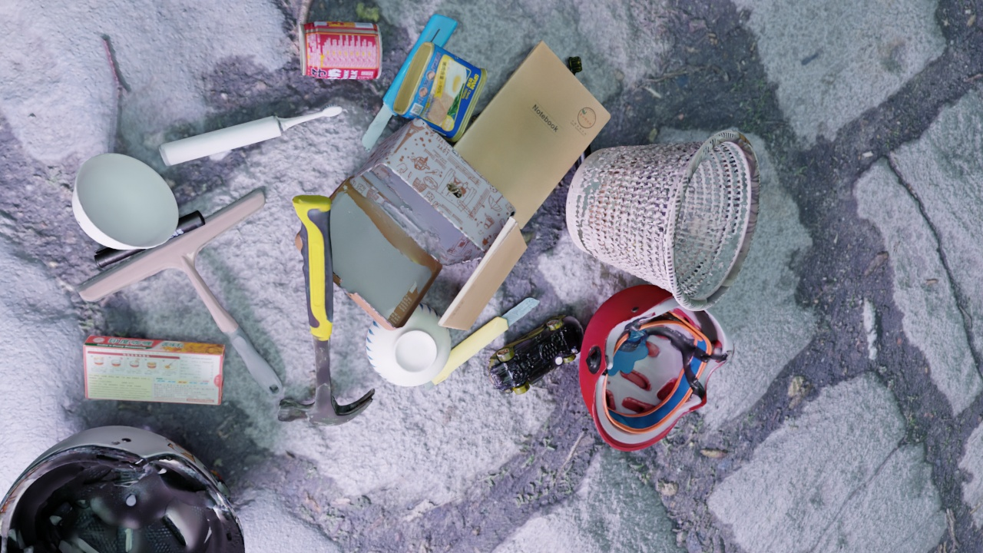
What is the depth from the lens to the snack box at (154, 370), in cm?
86.8
